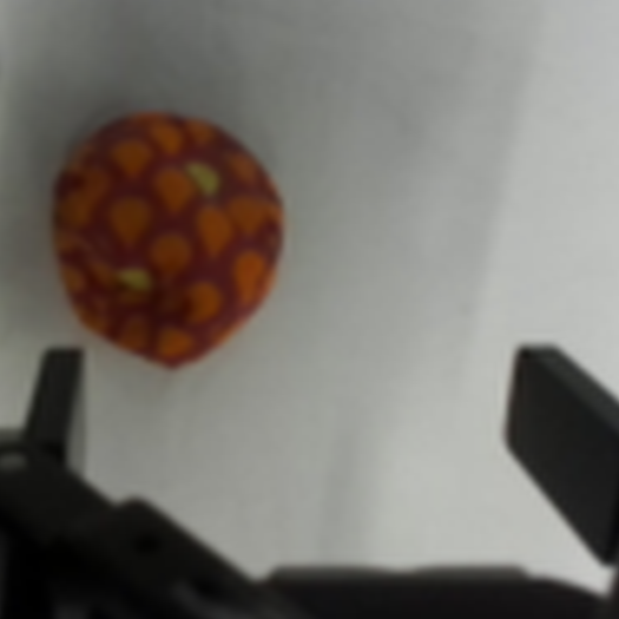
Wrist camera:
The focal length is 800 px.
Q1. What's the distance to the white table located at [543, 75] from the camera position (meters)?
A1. 0.266 meters.

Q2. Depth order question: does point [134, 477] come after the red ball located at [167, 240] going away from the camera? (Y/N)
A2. Y.

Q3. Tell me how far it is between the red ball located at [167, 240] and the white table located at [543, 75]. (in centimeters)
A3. 14.2 centimeters.

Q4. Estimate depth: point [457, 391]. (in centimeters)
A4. 28.7 centimeters.

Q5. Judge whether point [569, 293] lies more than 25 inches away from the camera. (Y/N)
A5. N.

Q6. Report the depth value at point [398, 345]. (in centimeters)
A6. 27.6 centimeters.

